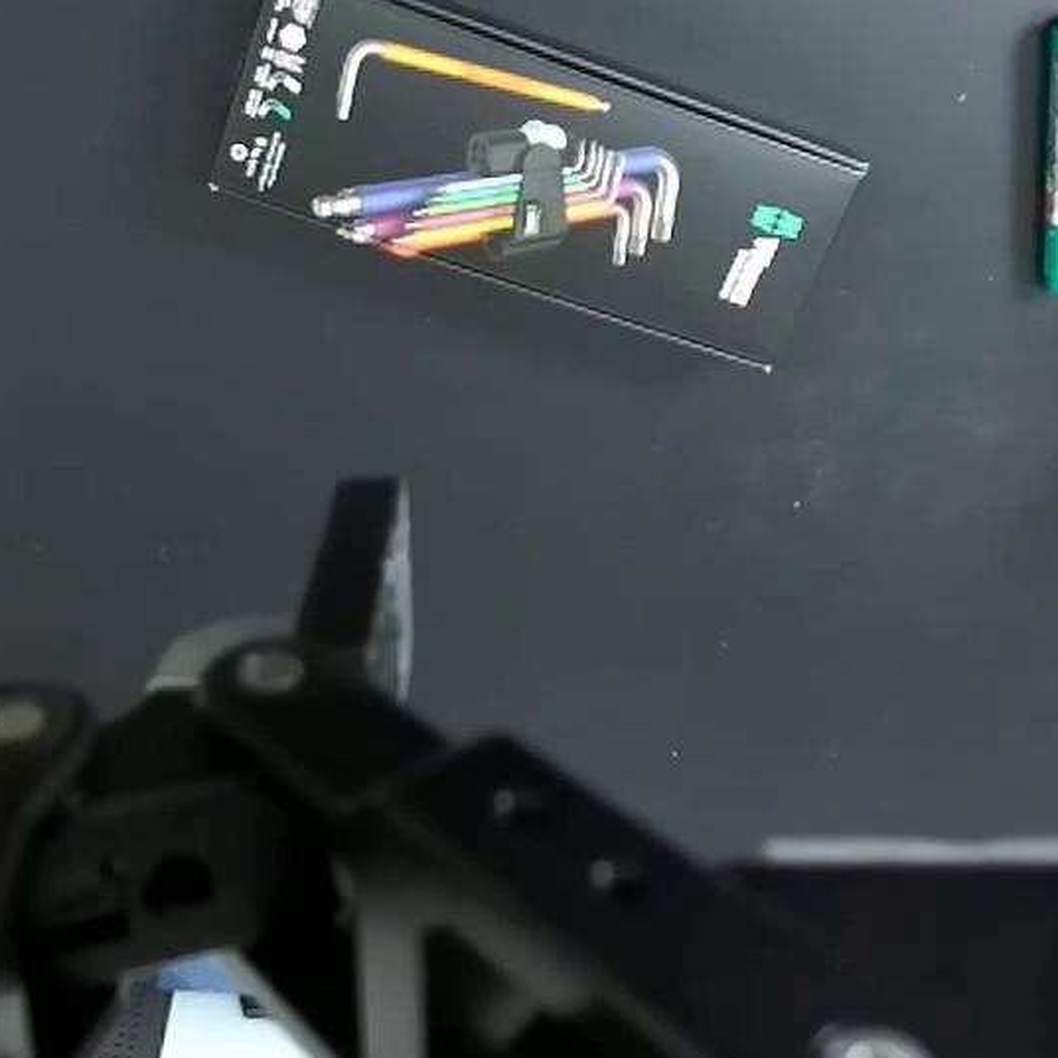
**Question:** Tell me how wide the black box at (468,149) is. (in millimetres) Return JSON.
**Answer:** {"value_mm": 94}

